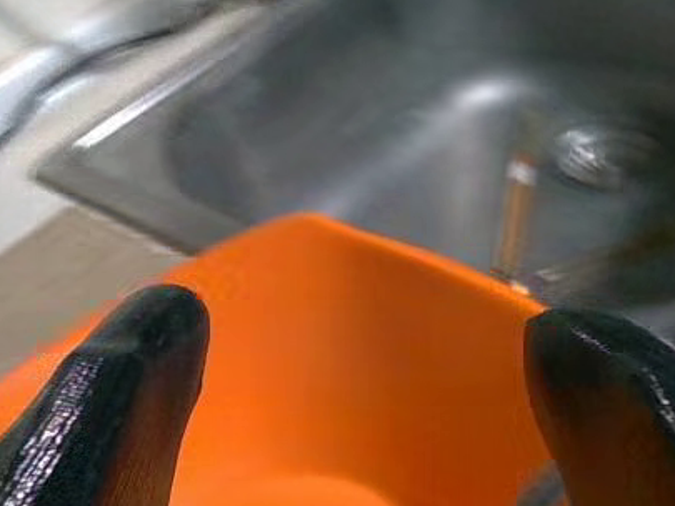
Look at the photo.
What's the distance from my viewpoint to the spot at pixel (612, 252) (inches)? 21.3
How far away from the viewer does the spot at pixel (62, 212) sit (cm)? 37.7
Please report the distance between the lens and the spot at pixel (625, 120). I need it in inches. 25.7
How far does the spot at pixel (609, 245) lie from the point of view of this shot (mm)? 545
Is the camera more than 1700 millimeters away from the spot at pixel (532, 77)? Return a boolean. false
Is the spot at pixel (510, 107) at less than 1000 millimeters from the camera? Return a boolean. true
